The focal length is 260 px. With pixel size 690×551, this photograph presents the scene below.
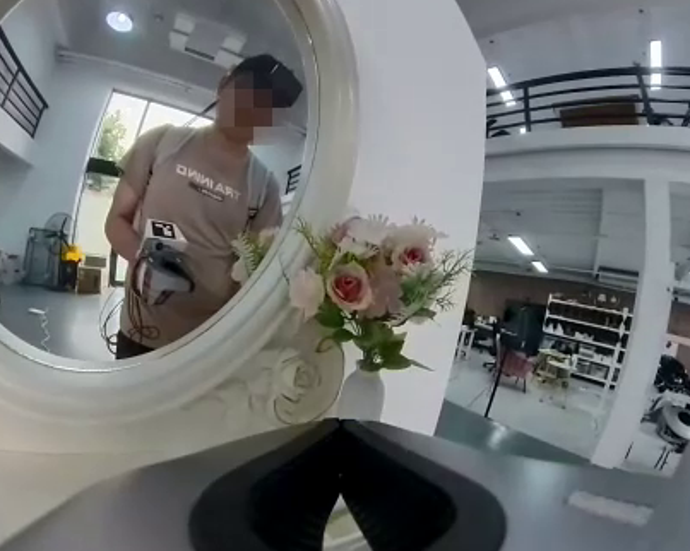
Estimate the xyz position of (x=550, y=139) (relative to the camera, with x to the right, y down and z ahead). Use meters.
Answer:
(1.934, -1.323, 1.971)

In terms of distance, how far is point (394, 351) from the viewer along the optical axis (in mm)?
299

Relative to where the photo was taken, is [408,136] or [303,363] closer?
[303,363]

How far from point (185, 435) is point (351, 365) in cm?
24.5

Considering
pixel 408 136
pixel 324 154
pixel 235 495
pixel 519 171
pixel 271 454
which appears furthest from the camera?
pixel 519 171

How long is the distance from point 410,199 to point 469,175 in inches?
14.52

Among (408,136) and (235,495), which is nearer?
(235,495)

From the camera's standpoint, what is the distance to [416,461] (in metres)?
0.061

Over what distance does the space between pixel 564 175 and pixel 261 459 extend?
9.612 ft

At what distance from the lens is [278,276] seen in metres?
0.281

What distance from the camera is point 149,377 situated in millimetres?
205

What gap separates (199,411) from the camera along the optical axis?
0.805 ft

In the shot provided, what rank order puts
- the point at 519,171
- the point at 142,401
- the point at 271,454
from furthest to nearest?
the point at 519,171 > the point at 142,401 > the point at 271,454

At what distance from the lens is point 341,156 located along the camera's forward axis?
32.3cm

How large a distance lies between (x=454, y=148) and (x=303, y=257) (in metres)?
0.567

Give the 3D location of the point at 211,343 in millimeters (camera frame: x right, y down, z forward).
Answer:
(-139, 69, 244)

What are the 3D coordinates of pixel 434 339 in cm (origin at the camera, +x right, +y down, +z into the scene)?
(23.2, 16.4, 63.9)

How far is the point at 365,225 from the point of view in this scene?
0.774 feet

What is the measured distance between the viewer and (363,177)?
37.8 centimetres

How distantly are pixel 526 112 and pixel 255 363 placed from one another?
3.507 m

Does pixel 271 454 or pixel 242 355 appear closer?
pixel 271 454

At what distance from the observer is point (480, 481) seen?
47 mm

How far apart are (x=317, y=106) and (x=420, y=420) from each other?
30.41 inches
